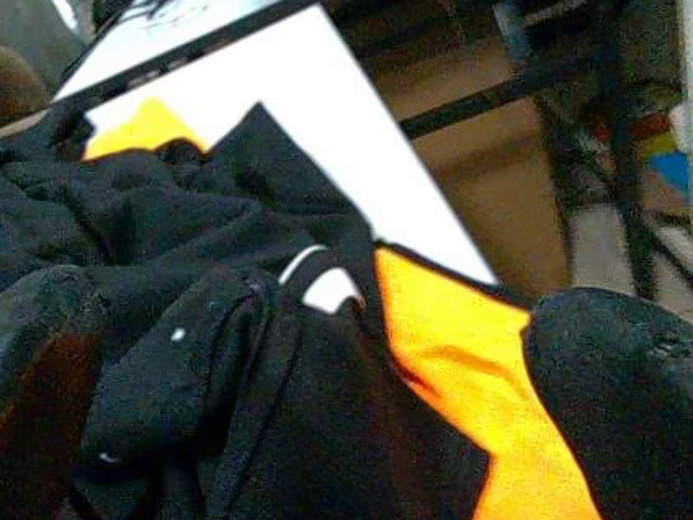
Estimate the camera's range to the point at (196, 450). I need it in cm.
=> 16.4 cm
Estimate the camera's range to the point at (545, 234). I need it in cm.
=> 112.3 cm
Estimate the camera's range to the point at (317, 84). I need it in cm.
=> 45.8 cm
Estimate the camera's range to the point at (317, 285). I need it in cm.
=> 21.1 cm
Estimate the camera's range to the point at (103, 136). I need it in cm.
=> 49.5 cm
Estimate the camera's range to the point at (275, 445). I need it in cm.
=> 14.4 cm
